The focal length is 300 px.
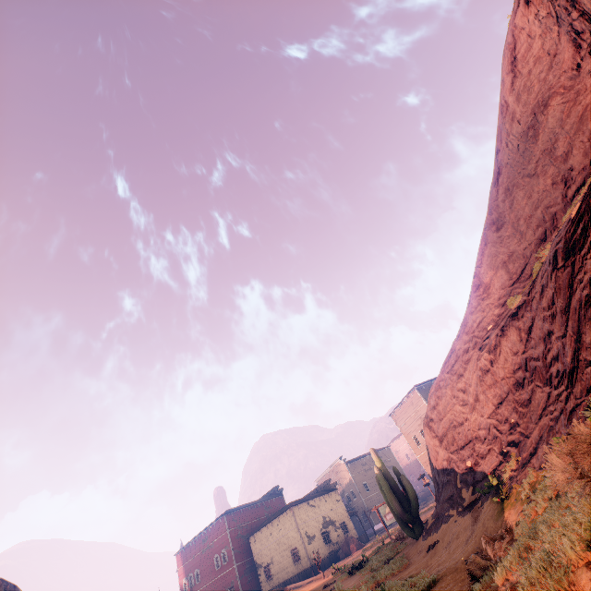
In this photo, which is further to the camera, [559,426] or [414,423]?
[414,423]

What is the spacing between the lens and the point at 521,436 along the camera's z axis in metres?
8.86

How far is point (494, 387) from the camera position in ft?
36.7

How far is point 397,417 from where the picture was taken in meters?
42.1

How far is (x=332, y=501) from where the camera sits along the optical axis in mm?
43062

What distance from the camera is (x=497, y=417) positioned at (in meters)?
10.6

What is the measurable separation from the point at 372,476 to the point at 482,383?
55438 millimetres

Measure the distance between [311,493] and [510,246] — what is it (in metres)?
49.3

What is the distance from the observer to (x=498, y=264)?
1374 cm

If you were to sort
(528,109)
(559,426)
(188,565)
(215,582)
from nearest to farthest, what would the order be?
(559,426) < (528,109) < (215,582) < (188,565)

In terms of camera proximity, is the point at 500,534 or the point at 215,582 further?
the point at 215,582

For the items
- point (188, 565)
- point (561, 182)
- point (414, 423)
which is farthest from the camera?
point (188, 565)

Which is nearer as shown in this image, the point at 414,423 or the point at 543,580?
the point at 543,580

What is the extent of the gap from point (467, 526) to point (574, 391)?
5434mm

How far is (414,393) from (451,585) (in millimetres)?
35216

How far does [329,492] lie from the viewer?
43562 millimetres

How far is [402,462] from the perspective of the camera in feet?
241

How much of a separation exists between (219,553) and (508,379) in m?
50.5

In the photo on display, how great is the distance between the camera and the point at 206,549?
147 ft

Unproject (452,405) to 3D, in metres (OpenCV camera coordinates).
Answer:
(7.67, 5.38, 14.40)

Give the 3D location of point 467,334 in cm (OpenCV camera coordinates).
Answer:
(874, 199, 1500)

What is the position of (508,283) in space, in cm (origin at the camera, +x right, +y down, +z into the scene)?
(925, -54, 1284)

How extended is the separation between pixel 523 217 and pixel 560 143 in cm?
310
